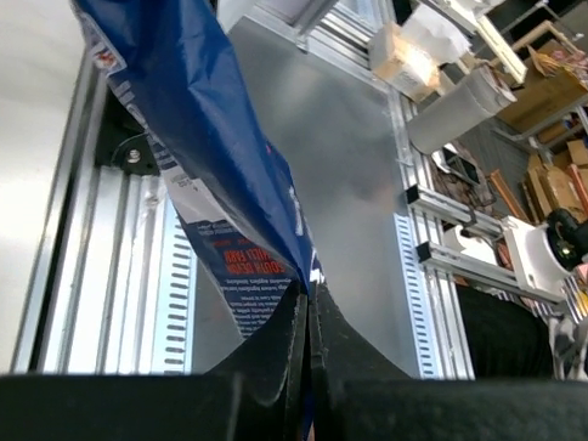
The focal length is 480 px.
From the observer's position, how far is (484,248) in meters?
0.865

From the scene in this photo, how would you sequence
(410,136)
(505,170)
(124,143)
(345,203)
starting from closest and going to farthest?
(124,143) < (345,203) < (410,136) < (505,170)

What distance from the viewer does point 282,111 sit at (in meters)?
0.709

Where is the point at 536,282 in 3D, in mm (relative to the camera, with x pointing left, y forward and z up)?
(-445, 843, -114)

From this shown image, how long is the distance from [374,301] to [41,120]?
452mm

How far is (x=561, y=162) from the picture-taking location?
3.301 metres

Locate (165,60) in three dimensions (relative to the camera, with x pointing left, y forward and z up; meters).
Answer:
(0.031, 0.117, 0.039)

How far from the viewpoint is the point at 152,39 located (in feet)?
0.387

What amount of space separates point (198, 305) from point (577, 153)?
11.230ft

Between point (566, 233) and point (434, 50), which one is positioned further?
point (434, 50)

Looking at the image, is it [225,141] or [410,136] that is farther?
[410,136]

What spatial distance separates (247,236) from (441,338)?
2.047 ft

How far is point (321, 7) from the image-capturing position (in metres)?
0.792

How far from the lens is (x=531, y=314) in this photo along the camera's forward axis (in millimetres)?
951

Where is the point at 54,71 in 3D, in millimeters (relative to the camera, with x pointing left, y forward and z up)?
(256, 517, 159)

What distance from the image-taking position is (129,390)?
0.110 feet

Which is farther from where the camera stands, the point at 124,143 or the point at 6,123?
the point at 124,143

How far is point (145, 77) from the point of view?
123mm

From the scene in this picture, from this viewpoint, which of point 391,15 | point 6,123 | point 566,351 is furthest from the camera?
point 391,15

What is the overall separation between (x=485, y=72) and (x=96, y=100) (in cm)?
60.0

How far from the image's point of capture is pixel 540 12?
334.2 centimetres

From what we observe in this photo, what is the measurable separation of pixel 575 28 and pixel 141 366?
420.5 centimetres

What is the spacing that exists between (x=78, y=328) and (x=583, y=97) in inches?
142.36
